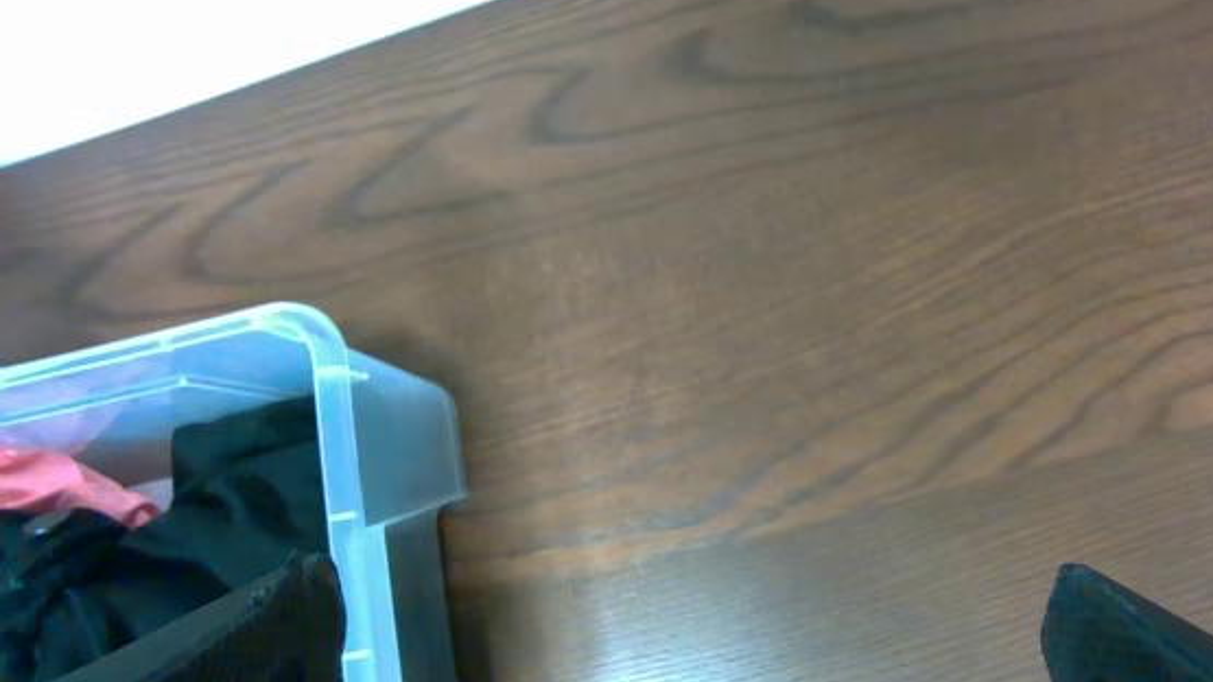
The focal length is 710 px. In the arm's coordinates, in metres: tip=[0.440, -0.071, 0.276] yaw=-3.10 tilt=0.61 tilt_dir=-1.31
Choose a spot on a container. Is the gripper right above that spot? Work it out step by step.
Container: at (95, 403)
Going straight down, the gripper lands at: (776, 512)
Offset right in the image: about -0.296 m
Offset up in the image: about 0.049 m
Image right, in the arm's axes = (cos(yaw), sin(yaw)) = (cos(-3.10), sin(-3.10)) = (-0.999, -0.042)
Image up, in the arm's axes = (-sin(yaw), cos(yaw)) = (0.042, -0.999)
Move = offset right * image right + offset up * image up = -0.296 * (-0.999, -0.042) + 0.049 * (0.042, -0.999) = (0.298, -0.037) m
New position = tip + move = (0.440, -0.071) + (0.298, -0.037) = (0.738, -0.108) m
Length of the move = sqrt(0.298^2 + (-0.037)^2) = 0.300 m
Lined up (within 0.02 m)? 0.300 >= 0.02, so no
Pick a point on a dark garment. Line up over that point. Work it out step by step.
Dark garment: at (103, 580)
Going straight down, the gripper lands at: (776, 512)
Offset right in the image: about -0.354 m
Offset up in the image: about -0.038 m
Image right, in the arm's axes = (cos(yaw), sin(yaw)) = (cos(-3.10), sin(-3.10)) = (-0.999, -0.042)
Image up, in the arm's axes = (-sin(yaw), cos(yaw)) = (0.042, -0.999)
Move = offset right * image right + offset up * image up = -0.354 * (-0.999, -0.042) + (-0.038) * (0.042, -0.999) = (0.352, 0.053) m
New position = tip + move = (0.440, -0.071) + (0.352, 0.053) = (0.792, -0.018) m
Length of the move = sqrt(0.352^2 + 0.053^2) = 0.356 m
Lined up before moving (within 0.02 m)? 0.356 >= 0.02, so no
